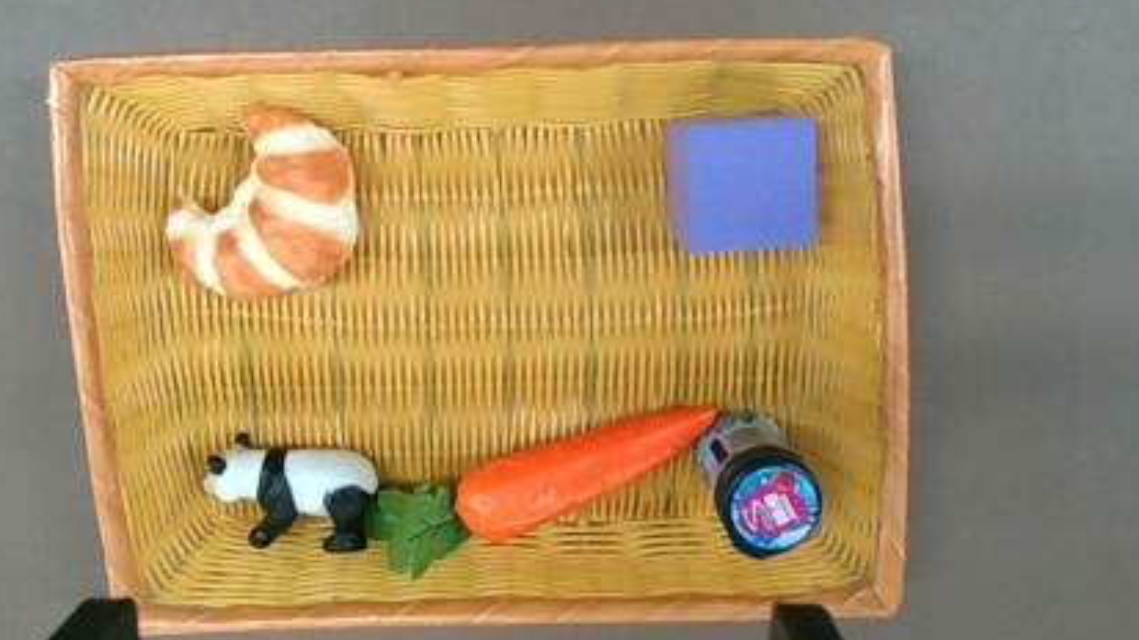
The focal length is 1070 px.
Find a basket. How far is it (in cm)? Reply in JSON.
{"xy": [517, 304], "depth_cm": 56.8}
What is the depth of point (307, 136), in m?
0.52
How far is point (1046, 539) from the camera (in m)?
0.59
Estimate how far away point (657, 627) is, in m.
0.60
